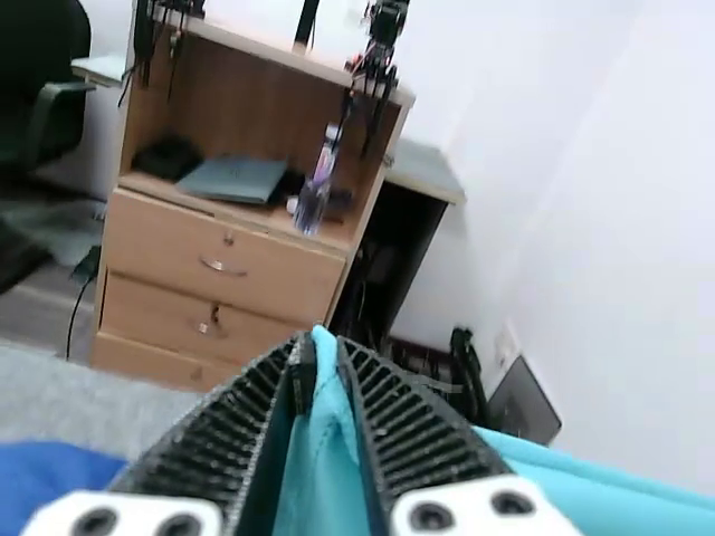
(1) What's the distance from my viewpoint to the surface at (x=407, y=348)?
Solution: 1.696 metres
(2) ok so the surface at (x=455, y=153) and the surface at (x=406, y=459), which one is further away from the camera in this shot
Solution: the surface at (x=455, y=153)
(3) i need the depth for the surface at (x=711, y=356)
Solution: 0.810 metres
